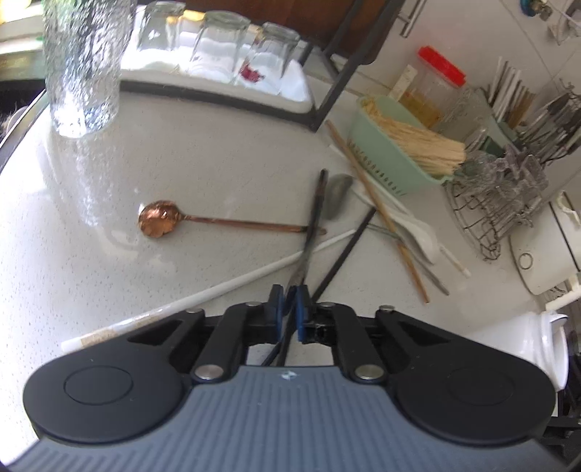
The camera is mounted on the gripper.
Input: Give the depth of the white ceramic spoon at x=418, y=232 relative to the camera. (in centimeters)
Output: about 28.3 cm
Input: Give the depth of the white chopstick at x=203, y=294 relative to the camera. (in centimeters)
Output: about 17.2 cm
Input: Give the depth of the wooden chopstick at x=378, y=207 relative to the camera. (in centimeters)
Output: about 28.8 cm
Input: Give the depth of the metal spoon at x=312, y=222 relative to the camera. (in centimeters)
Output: about 24.0 cm
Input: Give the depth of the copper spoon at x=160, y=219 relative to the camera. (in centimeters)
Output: about 18.3 cm
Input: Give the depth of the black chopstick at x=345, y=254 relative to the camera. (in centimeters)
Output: about 23.9 cm
